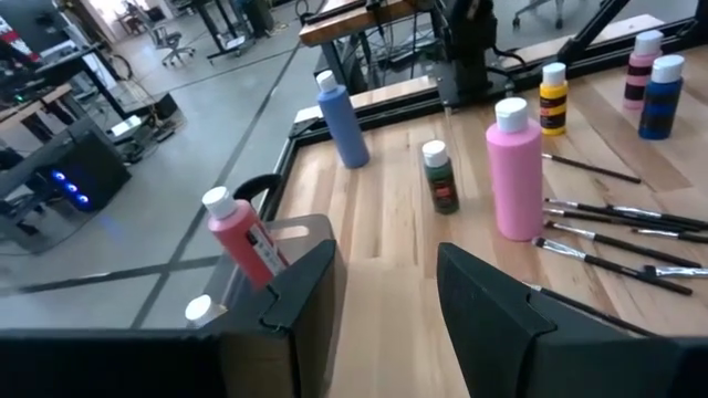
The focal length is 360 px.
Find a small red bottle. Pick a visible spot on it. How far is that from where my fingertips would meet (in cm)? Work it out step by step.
Where the fingertips would meet: pixel (389, 264), depth ~ 11.0 cm
Small red bottle: pixel (237, 228), depth ~ 38.3 cm
Ahead = object depth - fingertip depth = 38.3 - 11.0 = 27.3 cm
Right of the fingertips ~ -13.8 cm
Down from the fingertips ~ 0.9 cm
Total distance = sqrt(ahead**2 + right**2 + down**2) = sqrt(27.3**2 + (-13.8)**2 + 0.9**2) = 30.6 cm
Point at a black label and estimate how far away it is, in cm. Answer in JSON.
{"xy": [633, 90], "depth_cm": 49.7}
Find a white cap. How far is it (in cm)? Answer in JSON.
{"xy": [667, 70], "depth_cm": 40.4}
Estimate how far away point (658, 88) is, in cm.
41.7
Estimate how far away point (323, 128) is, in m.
0.744
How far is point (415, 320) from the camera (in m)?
0.379
